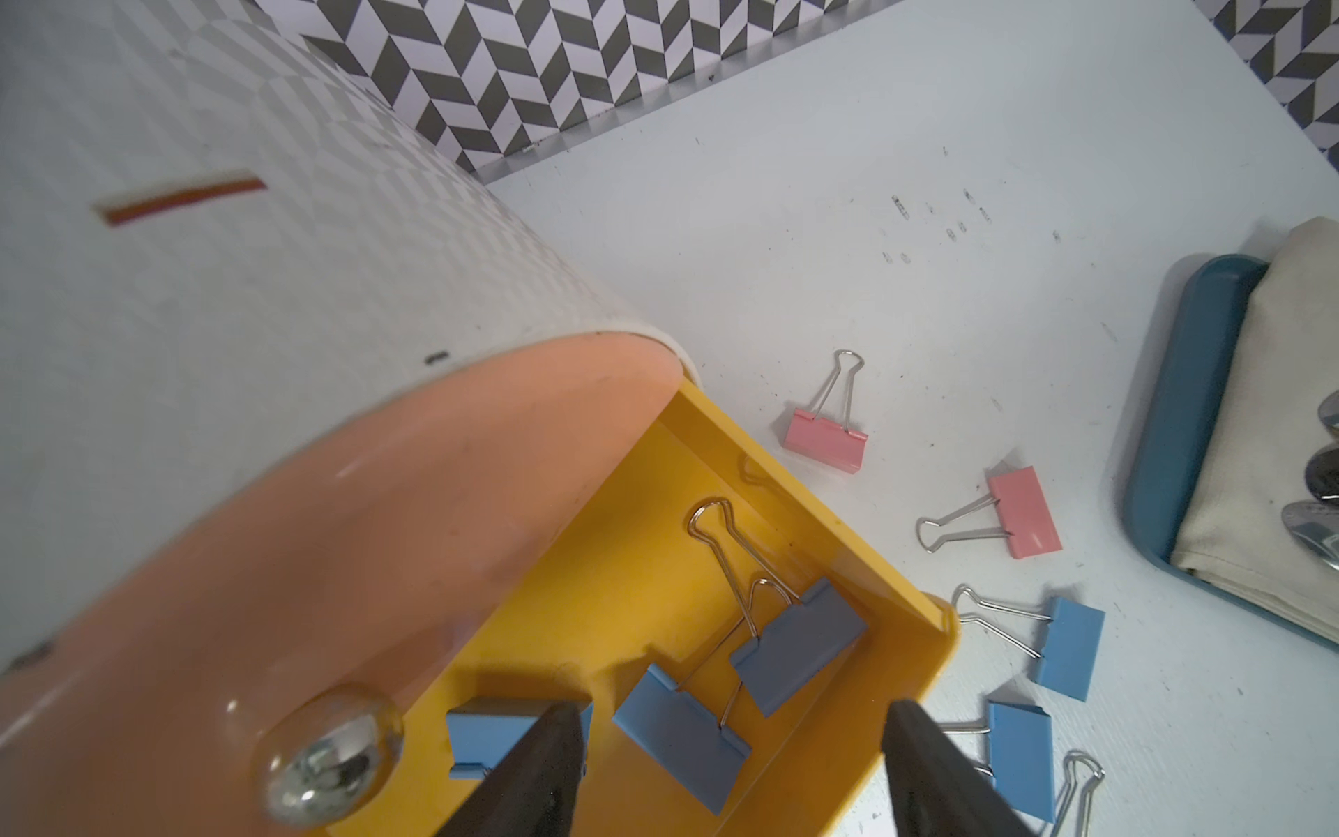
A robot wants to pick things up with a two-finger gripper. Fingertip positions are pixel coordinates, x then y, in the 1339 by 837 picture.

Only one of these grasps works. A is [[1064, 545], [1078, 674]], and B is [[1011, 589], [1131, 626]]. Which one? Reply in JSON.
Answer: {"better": "B", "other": "finger_hits_object"}

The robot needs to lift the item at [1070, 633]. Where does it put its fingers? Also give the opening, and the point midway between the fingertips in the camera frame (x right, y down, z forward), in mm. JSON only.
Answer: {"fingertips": [[1065, 711], [1082, 595]], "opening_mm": 66, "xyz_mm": [218, 113, 282]}

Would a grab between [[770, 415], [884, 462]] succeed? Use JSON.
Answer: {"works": true}

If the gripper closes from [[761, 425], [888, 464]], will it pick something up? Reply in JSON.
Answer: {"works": true}

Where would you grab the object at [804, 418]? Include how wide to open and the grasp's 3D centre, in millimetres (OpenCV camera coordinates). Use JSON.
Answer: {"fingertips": [[768, 412], [887, 451]], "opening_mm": 82, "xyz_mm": [79, -12, 318]}

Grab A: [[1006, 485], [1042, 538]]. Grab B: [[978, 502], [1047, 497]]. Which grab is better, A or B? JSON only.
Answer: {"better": "B", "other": "too_narrow"}

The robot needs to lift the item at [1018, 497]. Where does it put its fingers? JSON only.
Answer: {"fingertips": [[998, 464], [1040, 568]]}

